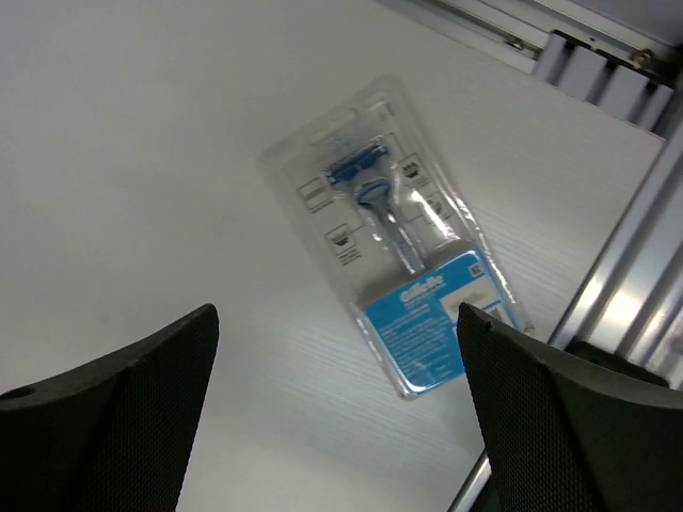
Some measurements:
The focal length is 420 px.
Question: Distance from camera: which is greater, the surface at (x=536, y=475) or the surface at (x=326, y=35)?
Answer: surface at (x=326, y=35)

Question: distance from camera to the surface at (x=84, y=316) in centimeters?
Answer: 29.8

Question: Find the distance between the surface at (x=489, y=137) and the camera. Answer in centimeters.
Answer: 26.3

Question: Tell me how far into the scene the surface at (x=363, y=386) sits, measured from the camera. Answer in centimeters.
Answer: 29.4

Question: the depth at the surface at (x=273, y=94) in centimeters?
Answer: 26.8

